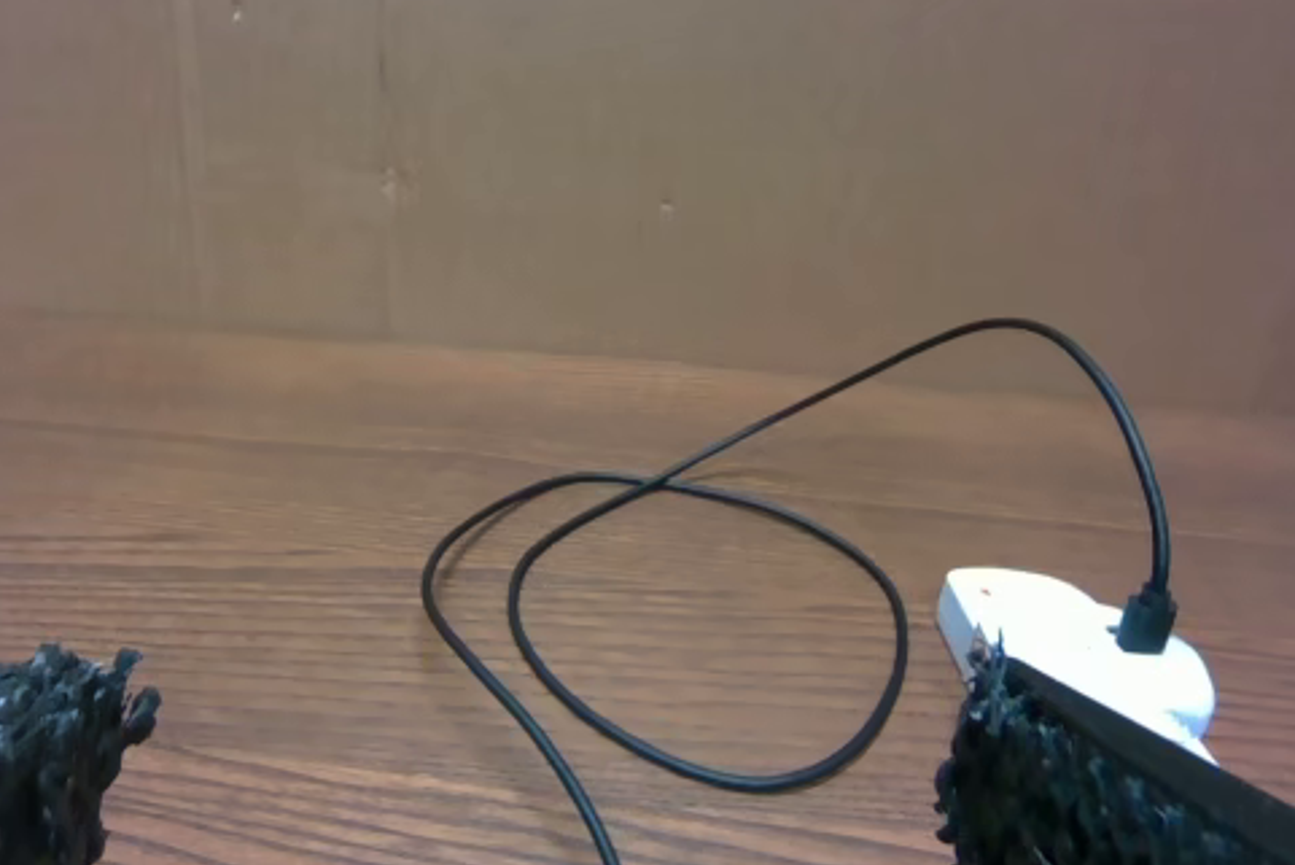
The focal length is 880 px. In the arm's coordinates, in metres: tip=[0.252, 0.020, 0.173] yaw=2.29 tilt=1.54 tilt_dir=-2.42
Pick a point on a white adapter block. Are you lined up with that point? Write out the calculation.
White adapter block: at (1070, 629)
Where the gripper would land if lowered straight down: below the picture
Error right in the picture ≈ 0.186 m
Error up in the picture ≈ 0.163 m
Picture right, in the arm's axes = (cos(yaw), sin(yaw)) = (cos(2.29), sin(2.29)) = (-0.659, 0.752)
Picture up, in the arm's axes = (-sin(yaw), cos(yaw)) = (-0.752, -0.659)
Move = error right × picture right + error up × picture up = 0.186 × (-0.659, 0.752) + 0.163 × (-0.752, -0.659) = (-0.245, 0.032) m
Goal = tip + move = (0.252, 0.020) + (-0.245, 0.032) = (0.007, 0.052) m
Length of the move = √((-0.245)² + 0.032²) = 0.247 m
Lined up (within 0.02 m)? 0.247 ≥ 0.02, so no
